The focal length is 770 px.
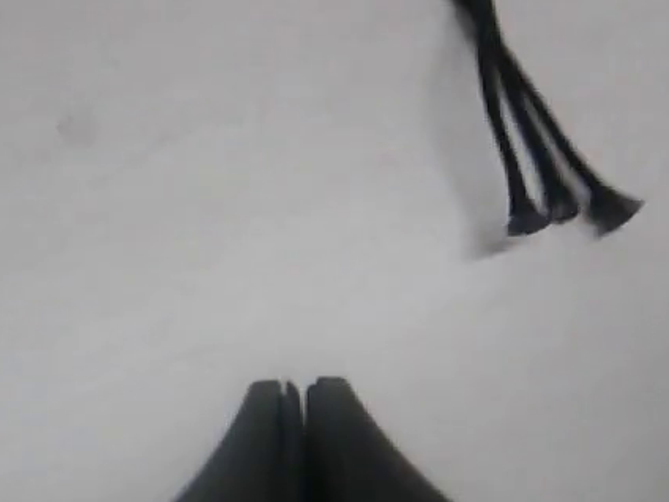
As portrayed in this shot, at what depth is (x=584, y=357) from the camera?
375 mm

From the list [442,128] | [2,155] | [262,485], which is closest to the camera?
[262,485]

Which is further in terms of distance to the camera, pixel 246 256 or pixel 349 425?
pixel 246 256

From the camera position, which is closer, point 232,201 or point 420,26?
point 232,201

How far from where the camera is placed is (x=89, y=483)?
28.1cm

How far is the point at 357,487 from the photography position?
0.08 metres

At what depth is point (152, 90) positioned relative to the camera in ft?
1.09

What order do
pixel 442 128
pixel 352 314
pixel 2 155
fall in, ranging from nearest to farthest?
pixel 2 155
pixel 352 314
pixel 442 128

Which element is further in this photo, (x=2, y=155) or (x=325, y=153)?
(x=325, y=153)

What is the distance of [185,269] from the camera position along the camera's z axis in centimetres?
31.7

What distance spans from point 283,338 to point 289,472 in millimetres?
234

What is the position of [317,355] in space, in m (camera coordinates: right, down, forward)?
(-0.007, 0.044, 0.327)

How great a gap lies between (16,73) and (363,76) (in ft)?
0.51

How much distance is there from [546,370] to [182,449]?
17.3 centimetres

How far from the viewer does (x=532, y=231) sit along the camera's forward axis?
1.252 ft

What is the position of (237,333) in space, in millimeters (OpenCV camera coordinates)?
(-40, 34, 317)

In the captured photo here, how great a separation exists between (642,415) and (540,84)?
17.2 cm

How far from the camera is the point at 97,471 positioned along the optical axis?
0.928ft

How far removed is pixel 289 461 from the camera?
9.2cm

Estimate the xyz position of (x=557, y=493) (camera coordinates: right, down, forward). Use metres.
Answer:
(0.099, 0.107, 0.349)

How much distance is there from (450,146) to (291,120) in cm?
8.1

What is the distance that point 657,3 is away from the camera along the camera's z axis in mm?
457
